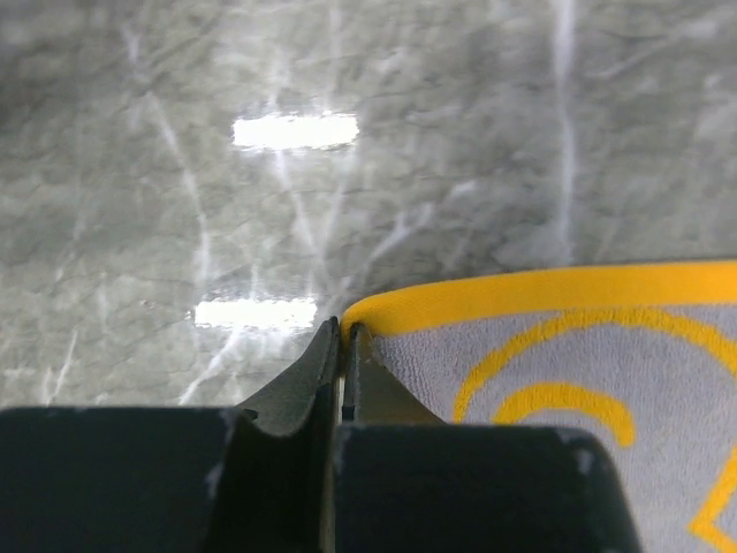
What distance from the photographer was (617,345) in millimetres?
158

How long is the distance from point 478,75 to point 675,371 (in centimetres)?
12.4

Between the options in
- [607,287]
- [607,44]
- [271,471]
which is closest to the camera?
[271,471]

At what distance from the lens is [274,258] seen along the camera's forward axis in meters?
0.158

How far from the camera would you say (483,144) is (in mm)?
142

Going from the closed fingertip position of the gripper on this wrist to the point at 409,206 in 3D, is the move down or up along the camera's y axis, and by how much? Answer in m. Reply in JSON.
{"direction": "up", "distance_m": 0.042}

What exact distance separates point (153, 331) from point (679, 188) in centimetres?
18.9

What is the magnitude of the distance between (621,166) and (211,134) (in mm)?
132

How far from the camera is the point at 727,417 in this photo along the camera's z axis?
0.164 metres

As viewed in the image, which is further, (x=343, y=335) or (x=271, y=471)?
(x=343, y=335)

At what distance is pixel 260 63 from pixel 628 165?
0.391 ft

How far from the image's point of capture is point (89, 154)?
0.150 m

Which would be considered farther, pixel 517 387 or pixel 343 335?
pixel 517 387

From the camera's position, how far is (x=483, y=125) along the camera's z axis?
0.459 feet

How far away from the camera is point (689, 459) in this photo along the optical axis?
0.170 metres

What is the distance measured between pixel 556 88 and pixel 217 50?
0.343ft

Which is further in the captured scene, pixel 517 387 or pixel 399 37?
pixel 517 387

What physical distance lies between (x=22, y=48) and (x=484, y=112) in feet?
0.481

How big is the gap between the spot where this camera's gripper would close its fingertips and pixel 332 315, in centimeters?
1.6

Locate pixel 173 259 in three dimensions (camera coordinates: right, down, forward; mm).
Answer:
(-69, -7, 160)

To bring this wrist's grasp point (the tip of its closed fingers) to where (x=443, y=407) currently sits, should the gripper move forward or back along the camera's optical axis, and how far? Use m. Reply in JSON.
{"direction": "forward", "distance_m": 0.020}

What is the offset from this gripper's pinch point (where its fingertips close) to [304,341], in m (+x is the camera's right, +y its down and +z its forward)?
(-0.017, 0.005, 0.018)

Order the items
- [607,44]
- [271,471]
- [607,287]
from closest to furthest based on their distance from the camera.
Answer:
1. [271,471]
2. [607,44]
3. [607,287]

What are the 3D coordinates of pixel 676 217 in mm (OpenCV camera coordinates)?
(101, -20, 145)

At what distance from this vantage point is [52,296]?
0.549 ft

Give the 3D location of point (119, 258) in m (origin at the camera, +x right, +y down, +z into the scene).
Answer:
(-0.089, -0.008, 0.161)

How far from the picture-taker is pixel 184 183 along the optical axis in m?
0.151
